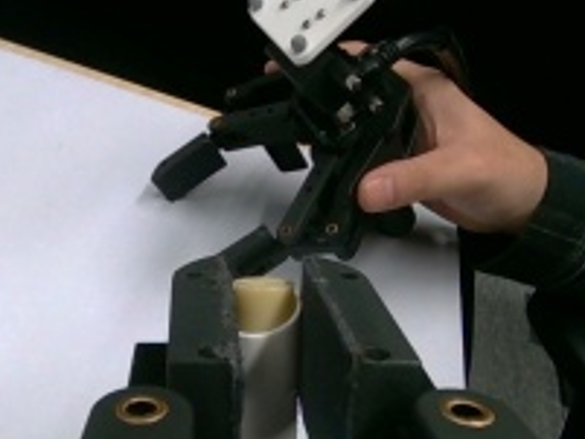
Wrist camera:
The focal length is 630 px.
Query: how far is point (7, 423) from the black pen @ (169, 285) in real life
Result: not found
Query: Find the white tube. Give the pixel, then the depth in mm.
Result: (263, 423), 99 mm
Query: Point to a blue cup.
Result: no blue cup visible
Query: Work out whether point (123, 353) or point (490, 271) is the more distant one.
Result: point (490, 271)
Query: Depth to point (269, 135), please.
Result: roughly 343 mm
